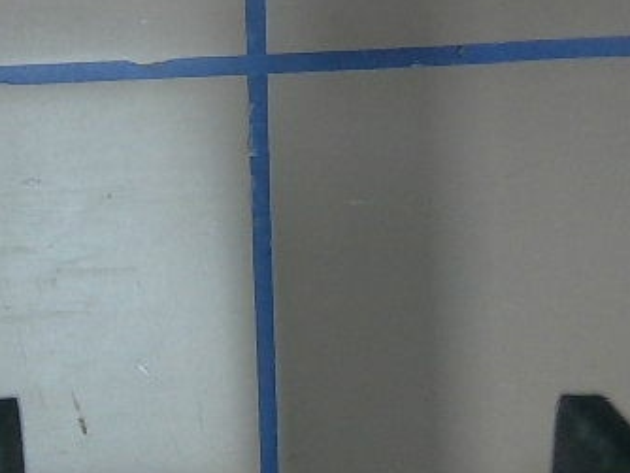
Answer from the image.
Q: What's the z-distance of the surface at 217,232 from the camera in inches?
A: ~17.7 inches
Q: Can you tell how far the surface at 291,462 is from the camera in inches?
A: ~19.2 inches
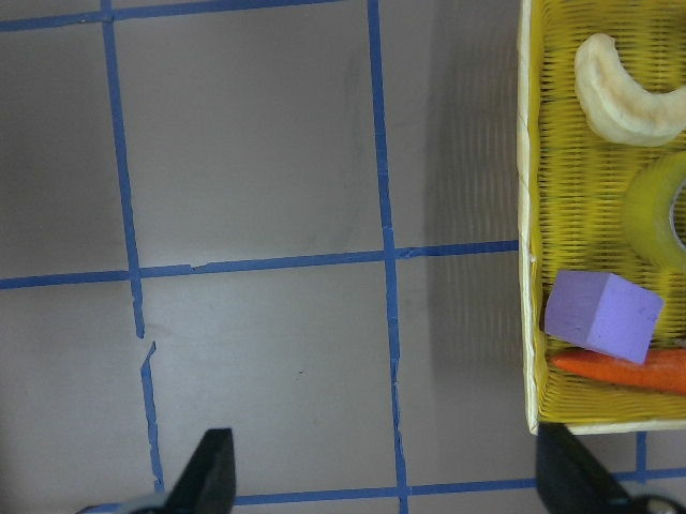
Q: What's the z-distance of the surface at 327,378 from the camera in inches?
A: ~18.8 inches
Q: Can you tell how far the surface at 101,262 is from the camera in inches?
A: ~18.5 inches
